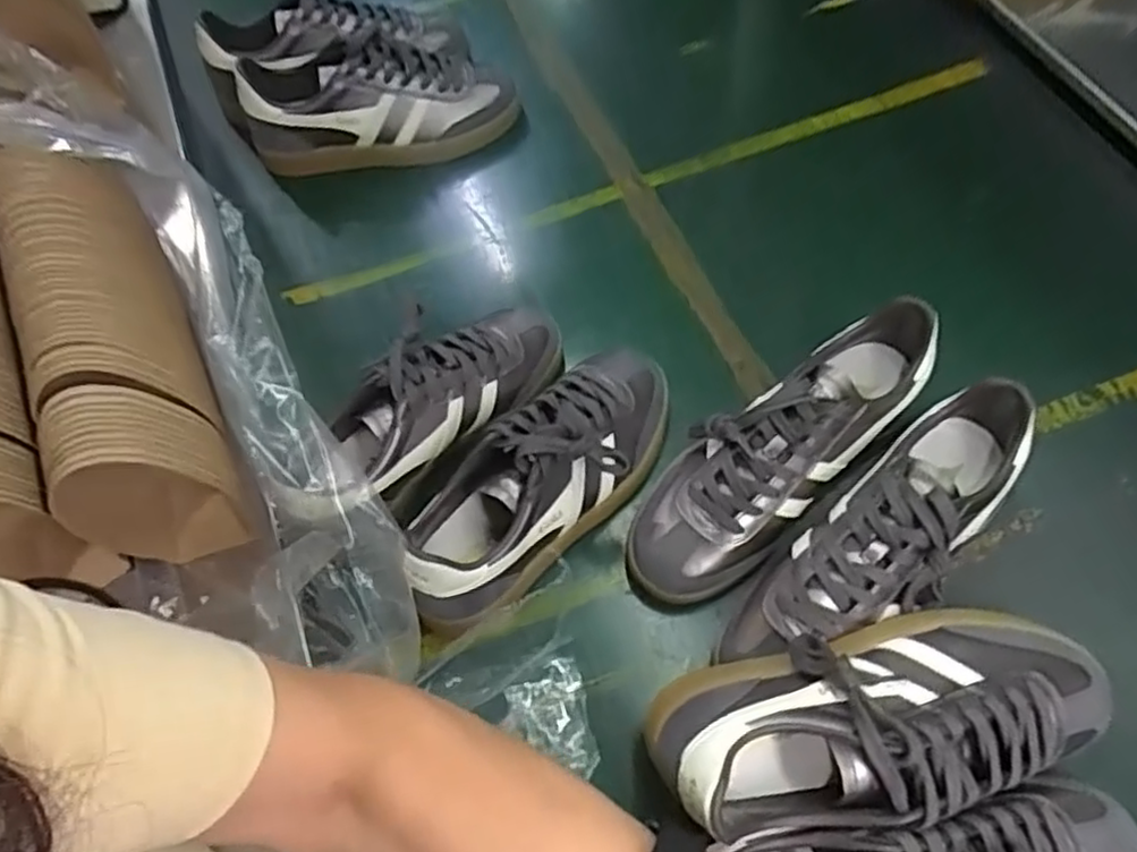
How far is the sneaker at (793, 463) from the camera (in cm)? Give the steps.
Edges: (920, 299), (642, 594)
Real span parallel to the image plane: about 27.6 cm
Apparent span = sqrt((920 - 642)^2 + (594 - 299)^2) = 405 px
Focal length: about 770 px
Depth = focal length * real span / apparent span = 770 * 27.6 / 405 = 52.5 cm
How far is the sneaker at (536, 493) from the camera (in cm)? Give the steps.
Edges: (413, 595), (664, 373)
Real span parallel to the image plane: about 23.3 cm
Apparent span = sqrt((664 - 413)^2 + (595 - 373)^2) = 335 px
Depth = focal length * real span / apparent span = 770 * 23.3 / 335 = 53.6 cm
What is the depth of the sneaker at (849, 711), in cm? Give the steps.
Edges: (666, 787), (1103, 669)
Real span parallel to the image plane: about 25.2 cm
Apparent span = sqrt((1103 - 666)^2 + (787 - 669)^2) = 453 px
Depth = focal length * real span / apparent span = 770 * 25.2 / 453 = 42.8 cm
